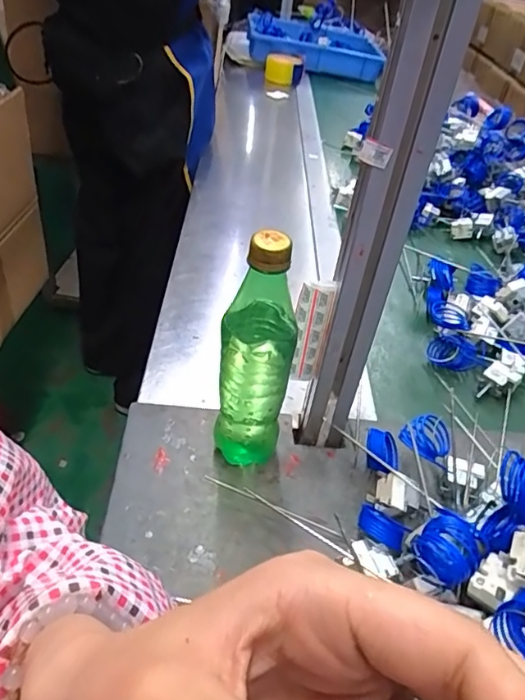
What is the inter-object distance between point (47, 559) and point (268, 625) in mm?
201

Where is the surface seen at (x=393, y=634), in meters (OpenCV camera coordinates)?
(0.028, 0.061, 0.114)

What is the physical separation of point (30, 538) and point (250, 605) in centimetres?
21.1

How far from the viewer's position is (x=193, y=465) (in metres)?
0.52

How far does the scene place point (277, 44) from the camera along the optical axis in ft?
4.72

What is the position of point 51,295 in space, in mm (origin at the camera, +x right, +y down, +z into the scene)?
(-665, -172, 1690)

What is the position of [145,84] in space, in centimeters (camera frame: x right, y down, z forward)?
(-20.4, -46.5, 93.8)

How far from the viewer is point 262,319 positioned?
44.0 cm

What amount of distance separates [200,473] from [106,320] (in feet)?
3.23

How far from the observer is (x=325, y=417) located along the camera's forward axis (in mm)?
537

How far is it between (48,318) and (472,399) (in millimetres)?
1389

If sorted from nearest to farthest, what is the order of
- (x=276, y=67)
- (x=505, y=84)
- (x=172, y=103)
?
(x=172, y=103), (x=276, y=67), (x=505, y=84)

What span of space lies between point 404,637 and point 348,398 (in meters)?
0.41

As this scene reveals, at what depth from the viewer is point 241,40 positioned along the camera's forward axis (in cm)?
155.7

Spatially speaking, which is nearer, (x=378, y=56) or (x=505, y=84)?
(x=378, y=56)

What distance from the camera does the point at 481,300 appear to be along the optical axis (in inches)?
28.97

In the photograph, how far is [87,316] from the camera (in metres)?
1.51

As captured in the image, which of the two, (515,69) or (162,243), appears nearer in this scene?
(162,243)

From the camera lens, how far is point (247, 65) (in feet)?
4.94

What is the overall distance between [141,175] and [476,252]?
627 millimetres

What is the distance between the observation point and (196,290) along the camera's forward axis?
2.421 feet

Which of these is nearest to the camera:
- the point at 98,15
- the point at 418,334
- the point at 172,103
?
the point at 418,334

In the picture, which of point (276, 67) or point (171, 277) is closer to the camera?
point (171, 277)
